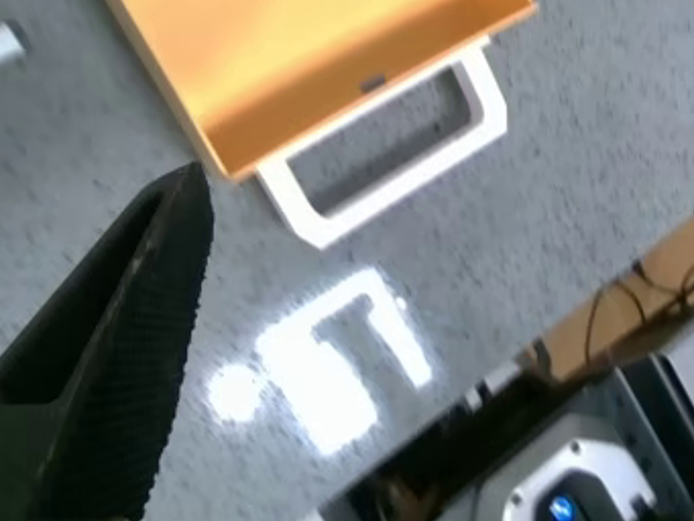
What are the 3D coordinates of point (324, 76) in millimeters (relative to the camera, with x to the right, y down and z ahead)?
(-12, -107, 377)

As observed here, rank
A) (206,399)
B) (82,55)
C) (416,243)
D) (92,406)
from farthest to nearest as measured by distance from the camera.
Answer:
(416,243) > (206,399) > (82,55) > (92,406)

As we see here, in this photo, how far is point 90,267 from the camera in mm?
92

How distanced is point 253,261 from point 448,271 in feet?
0.40

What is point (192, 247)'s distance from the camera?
112 mm

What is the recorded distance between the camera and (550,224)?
0.43 metres

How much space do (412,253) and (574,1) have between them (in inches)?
8.11

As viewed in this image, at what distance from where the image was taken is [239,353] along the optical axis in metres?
0.38

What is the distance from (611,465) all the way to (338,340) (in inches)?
10.36

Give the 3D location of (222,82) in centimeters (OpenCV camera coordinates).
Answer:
(-6.7, -9.7, 36.0)

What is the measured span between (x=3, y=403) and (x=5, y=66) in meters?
0.30

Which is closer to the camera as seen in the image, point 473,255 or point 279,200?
point 279,200

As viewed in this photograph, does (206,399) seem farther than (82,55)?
Yes

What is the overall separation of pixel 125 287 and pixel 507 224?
0.36m

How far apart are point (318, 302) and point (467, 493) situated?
0.680 feet

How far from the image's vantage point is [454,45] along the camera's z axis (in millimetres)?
344

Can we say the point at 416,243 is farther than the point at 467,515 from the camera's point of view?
No

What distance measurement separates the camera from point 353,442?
40.4 centimetres

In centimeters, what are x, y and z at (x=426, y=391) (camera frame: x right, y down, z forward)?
(5.1, 8.2, 41.6)

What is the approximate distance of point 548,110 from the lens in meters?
0.42

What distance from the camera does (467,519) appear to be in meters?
0.49

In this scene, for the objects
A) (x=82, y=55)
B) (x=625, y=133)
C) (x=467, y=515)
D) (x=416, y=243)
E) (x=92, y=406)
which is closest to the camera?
(x=92, y=406)

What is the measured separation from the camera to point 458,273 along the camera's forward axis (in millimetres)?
415
